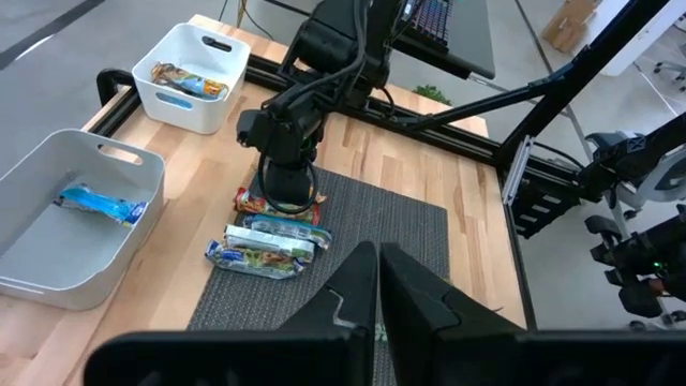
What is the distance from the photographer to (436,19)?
38.68 inches

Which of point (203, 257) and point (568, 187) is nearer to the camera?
point (203, 257)

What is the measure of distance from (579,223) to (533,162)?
6.063 ft

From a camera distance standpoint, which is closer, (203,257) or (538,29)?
(203,257)

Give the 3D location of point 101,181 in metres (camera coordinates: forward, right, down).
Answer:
(0.486, -0.346, -0.020)

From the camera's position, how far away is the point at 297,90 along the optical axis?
0.375 meters

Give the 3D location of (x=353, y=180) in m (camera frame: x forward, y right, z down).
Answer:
(0.640, 0.013, -0.029)

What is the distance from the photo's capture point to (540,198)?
33.42 inches

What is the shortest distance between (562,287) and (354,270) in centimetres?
220.6

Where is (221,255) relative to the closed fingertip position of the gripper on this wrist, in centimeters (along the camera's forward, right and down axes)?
(35.0, -17.6, 6.0)

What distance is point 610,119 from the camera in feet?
10.092

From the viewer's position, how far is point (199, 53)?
2.204 feet

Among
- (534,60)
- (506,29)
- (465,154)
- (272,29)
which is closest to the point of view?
(465,154)

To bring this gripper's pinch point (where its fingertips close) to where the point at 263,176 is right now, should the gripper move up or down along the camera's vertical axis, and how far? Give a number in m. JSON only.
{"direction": "up", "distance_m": 0.044}

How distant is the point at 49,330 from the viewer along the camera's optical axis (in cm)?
37.2

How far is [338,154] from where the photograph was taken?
669mm

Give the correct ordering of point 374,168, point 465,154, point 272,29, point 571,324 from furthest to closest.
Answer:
point 272,29 → point 571,324 → point 465,154 → point 374,168

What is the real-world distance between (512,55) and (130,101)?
3.512m

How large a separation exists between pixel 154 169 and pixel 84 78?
1.671 m

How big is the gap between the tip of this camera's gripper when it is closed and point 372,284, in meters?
0.034

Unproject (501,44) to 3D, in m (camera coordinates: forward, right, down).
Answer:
(3.309, 1.490, -1.458)

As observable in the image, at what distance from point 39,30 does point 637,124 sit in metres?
4.503

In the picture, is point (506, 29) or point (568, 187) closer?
point (568, 187)

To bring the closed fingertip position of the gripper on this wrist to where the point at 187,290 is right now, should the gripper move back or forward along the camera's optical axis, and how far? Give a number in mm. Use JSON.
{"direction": "forward", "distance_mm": 330}

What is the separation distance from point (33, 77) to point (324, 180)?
1.794 meters

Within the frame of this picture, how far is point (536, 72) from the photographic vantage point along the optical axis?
3.182 m

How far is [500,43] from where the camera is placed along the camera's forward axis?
331.8 cm
